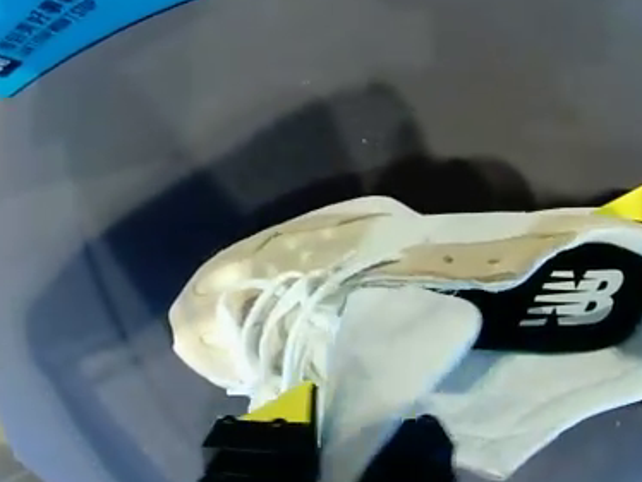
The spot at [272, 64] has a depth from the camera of 8.9 in.
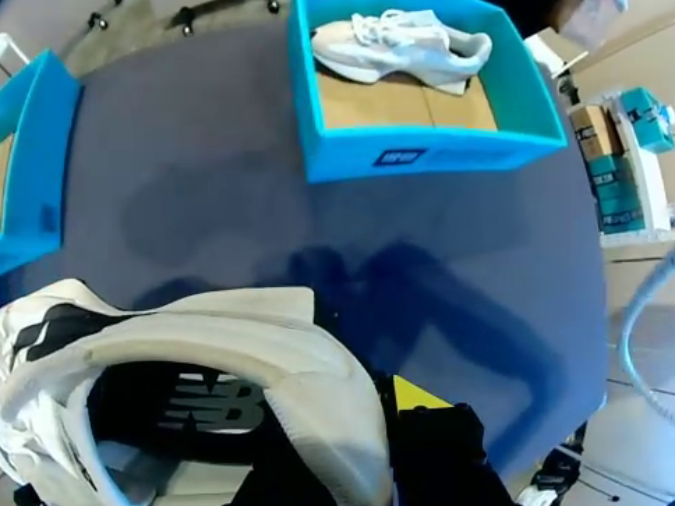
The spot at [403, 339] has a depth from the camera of 15.4 in.
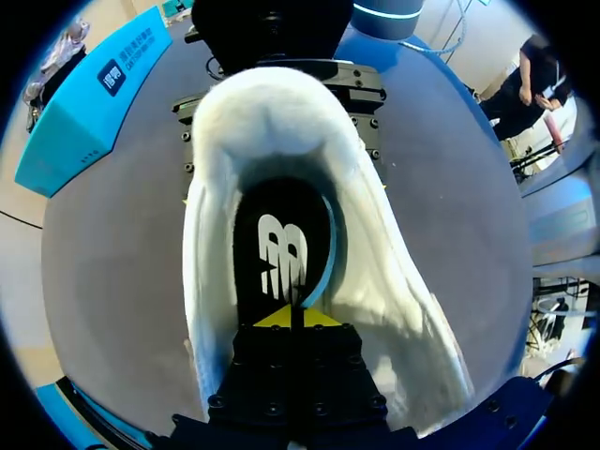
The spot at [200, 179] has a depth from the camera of 2.4 in.
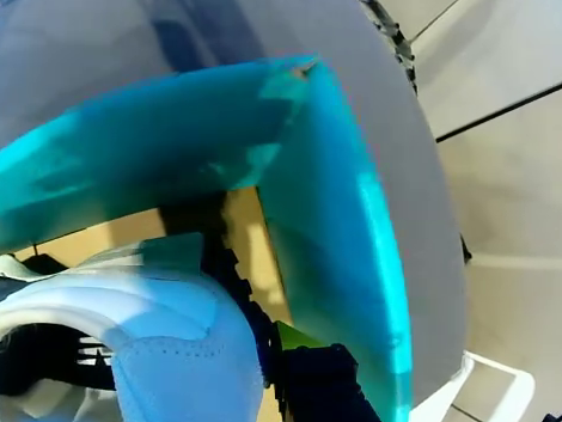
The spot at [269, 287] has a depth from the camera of 7.7 in.
